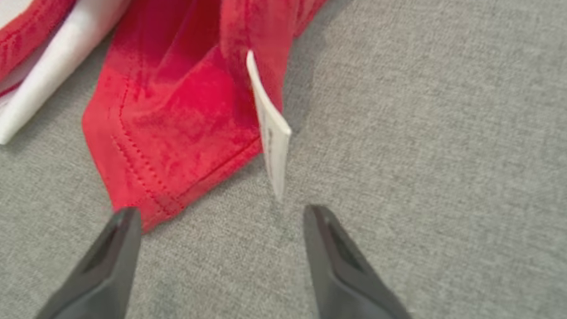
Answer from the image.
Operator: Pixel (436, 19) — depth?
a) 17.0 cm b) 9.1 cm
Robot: a
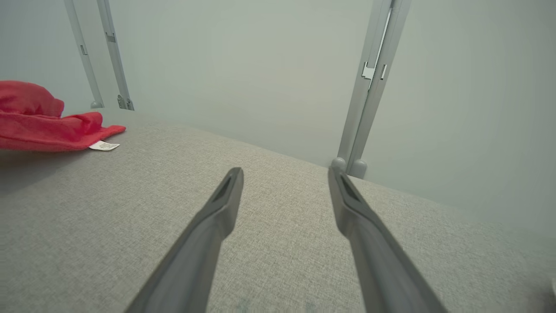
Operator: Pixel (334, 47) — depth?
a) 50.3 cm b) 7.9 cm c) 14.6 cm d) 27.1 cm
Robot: a
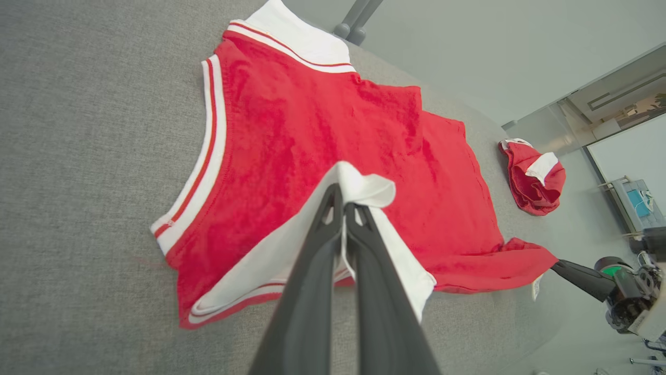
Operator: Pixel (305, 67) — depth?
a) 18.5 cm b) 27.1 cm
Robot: b
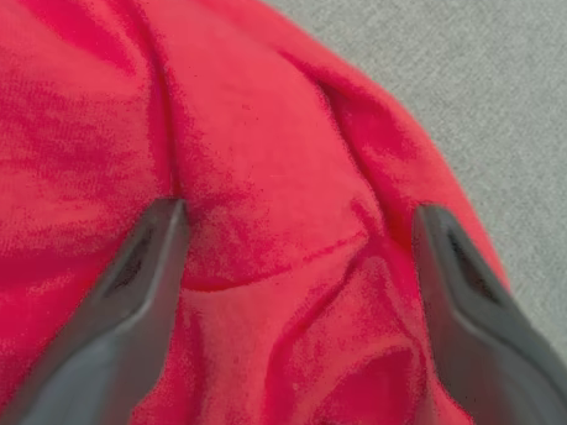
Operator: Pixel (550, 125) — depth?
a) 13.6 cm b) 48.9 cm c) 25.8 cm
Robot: c
